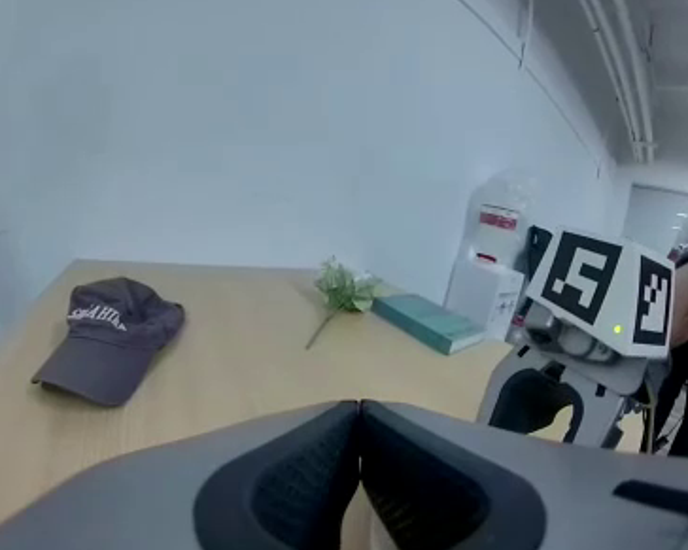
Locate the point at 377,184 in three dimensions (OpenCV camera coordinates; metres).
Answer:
(0.144, -0.402, 1.218)

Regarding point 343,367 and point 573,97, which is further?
point 573,97

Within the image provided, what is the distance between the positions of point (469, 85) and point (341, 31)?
0.86 metres

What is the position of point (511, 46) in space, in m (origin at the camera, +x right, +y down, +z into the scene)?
(1.148, -1.592, 1.457)

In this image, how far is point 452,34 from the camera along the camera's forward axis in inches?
46.53

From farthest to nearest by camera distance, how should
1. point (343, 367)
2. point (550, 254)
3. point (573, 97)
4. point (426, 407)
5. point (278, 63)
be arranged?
point (573, 97), point (278, 63), point (343, 367), point (426, 407), point (550, 254)

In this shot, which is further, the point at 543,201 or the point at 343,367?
the point at 543,201

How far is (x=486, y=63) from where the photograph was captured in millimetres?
1367

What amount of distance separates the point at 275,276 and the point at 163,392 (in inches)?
25.04

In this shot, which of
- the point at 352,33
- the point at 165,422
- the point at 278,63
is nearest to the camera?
the point at 165,422

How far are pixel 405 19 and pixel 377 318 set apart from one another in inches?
52.52

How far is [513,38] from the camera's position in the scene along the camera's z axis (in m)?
1.45

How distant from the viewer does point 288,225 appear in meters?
1.06

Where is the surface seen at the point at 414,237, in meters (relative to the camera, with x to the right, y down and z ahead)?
(0.367, -0.196, 1.443)

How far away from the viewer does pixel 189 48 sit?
68.7 centimetres

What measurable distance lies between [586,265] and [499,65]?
207.0 cm

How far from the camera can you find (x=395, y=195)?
1294mm

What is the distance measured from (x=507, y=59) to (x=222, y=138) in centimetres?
191.6

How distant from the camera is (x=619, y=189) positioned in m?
4.17

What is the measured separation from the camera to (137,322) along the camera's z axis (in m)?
0.43

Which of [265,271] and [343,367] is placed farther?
[265,271]

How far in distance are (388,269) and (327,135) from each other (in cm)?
69.3

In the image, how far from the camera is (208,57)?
0.73m
